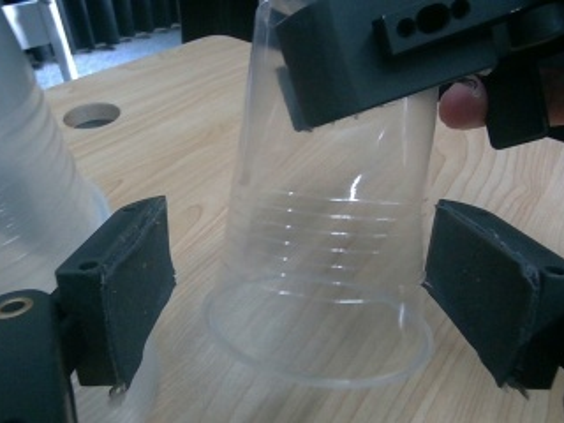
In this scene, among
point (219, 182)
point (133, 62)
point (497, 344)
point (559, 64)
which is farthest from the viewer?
point (133, 62)

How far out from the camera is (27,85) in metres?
0.079

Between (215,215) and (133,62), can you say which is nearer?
(215,215)

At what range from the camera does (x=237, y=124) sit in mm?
341

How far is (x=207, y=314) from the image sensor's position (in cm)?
19.4

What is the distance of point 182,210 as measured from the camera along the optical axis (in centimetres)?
25.3

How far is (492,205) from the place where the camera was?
0.277 meters

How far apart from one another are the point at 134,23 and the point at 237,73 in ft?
7.008

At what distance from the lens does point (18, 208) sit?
81 millimetres

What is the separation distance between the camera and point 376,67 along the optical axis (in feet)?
0.249

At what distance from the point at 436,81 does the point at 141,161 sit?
25.6 cm

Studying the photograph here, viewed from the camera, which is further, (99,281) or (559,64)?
(559,64)

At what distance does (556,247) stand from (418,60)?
0.232 metres

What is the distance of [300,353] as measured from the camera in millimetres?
182

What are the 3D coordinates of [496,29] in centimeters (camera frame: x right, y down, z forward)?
(4.2, -3.6, 7.6)

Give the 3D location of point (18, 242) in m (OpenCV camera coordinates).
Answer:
(-0.059, 0.007, 0.083)

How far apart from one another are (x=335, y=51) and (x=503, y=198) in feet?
0.846

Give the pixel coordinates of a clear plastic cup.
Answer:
(323, 265)
